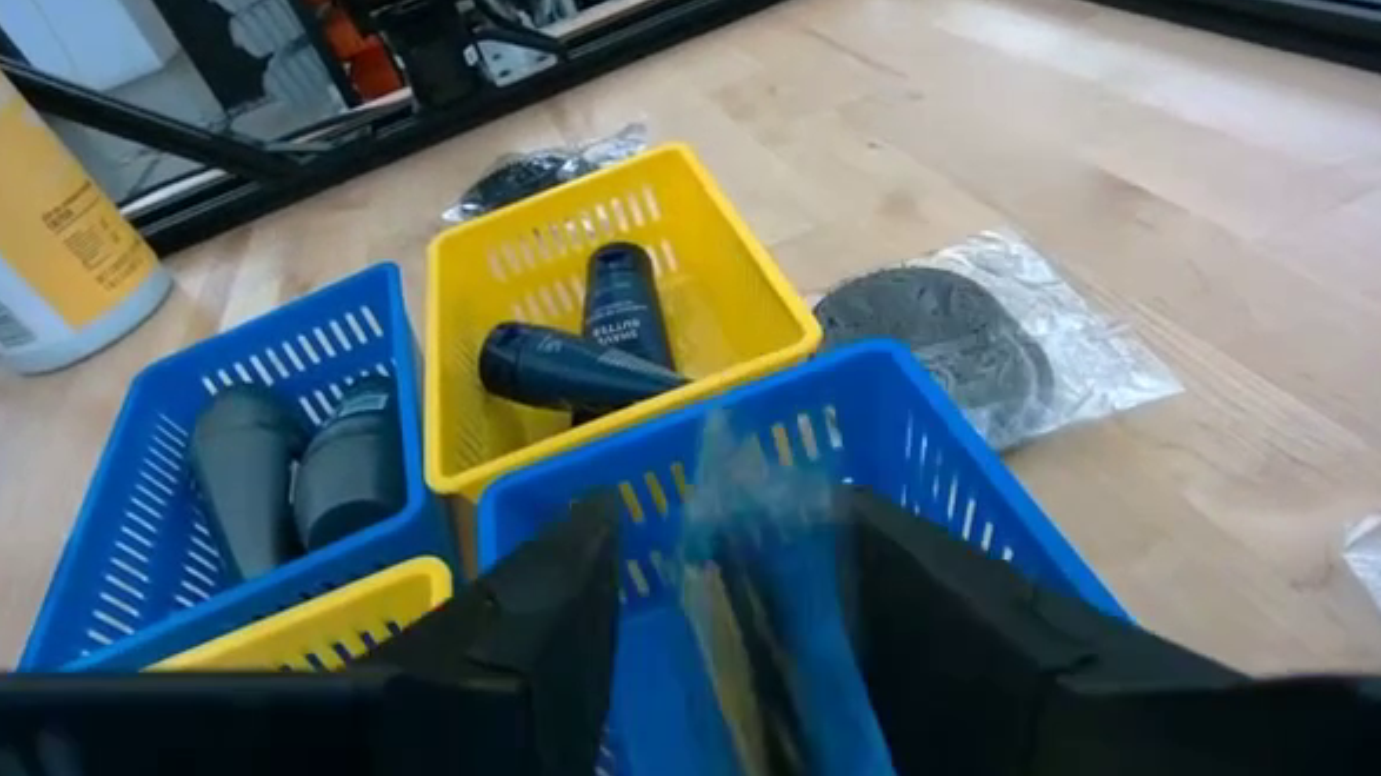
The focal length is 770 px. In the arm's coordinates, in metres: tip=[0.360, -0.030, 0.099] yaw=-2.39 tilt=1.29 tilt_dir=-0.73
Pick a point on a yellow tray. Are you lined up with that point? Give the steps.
Yellow tray: at (314, 636)
Where the gripper would land, going straight down: below the image
Offset right in the image ≈ -0.111 m
Offset up in the image ≈ 0.033 m
Image right, in the arm's axes = (cos(yaw), sin(yaw)) = (cos(-2.39), sin(-2.39)) = (-0.731, -0.683)
Image up, in the arm's axes = (-sin(yaw), cos(yaw)) = (0.683, -0.731)
Move = offset right × image right + offset up × image up = -0.111 × (-0.731, -0.683) + 0.033 × (0.683, -0.731) = (0.104, 0.052) m
Goal = tip + move = (0.360, -0.030) + (0.104, 0.052) = (0.464, 0.022) m
Length of the move = √(0.104² + 0.052²) = 0.116 m
Lined up (within 0.02 m)? 0.116 ≥ 0.02, so no
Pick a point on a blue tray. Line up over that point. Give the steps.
Blue tray: at (142, 596)
Where the gripper would land, going straight down: below the image
Offset right in the image ≈ -0.195 m
Offset up in the image ≈ 0.071 m
Image right, in the arm's axes = (cos(yaw), sin(yaw)) = (cos(-2.39), sin(-2.39)) = (-0.731, -0.683)
Image up, in the arm's axes = (-sin(yaw), cos(yaw)) = (0.683, -0.731)
Move = offset right × image right + offset up × image up = -0.195 × (-0.731, -0.683) + 0.071 × (0.683, -0.731) = (0.191, 0.081) m
Goal = tip + move = (0.360, -0.030) + (0.191, 0.081) = (0.551, 0.051) m
Length of the move = √(0.191² + 0.081²) = 0.207 m
Lined up to begin with (within 0.02 m)? 0.207 ≥ 0.02, so no
